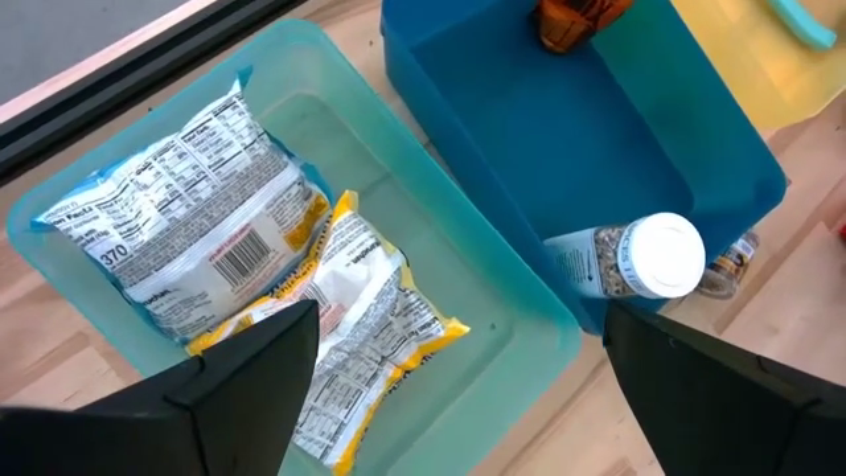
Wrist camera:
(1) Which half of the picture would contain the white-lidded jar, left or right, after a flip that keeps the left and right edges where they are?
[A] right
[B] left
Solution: [A]
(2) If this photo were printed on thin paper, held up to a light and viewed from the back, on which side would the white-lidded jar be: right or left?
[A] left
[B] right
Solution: [A]
